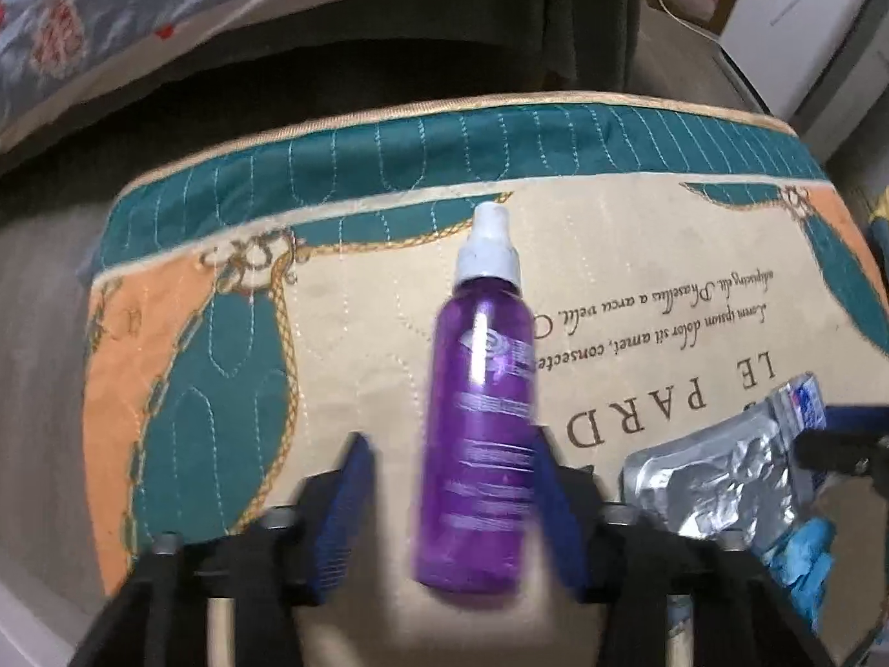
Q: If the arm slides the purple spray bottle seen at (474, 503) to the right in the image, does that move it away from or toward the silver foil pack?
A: toward
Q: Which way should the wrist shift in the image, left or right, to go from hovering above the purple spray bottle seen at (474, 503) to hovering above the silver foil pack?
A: right
